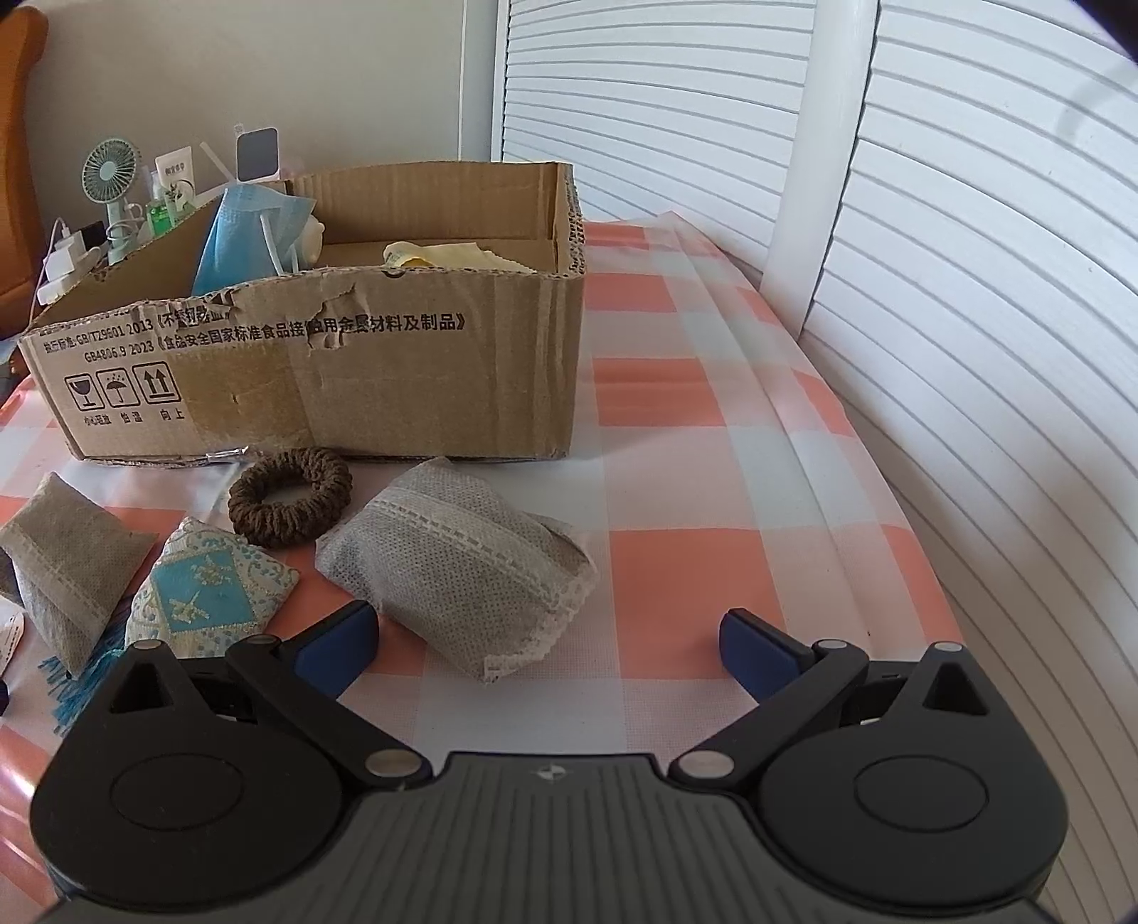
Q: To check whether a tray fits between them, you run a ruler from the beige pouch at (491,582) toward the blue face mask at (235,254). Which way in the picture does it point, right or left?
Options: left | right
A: left
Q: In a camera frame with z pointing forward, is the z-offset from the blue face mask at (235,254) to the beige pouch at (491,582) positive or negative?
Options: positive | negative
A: negative
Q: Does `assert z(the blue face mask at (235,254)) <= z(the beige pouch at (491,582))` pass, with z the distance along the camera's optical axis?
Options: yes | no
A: no
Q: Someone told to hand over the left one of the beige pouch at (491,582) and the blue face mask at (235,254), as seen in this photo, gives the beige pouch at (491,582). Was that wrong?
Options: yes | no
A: yes
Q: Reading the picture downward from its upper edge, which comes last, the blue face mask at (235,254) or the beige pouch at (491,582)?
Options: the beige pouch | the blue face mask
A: the beige pouch
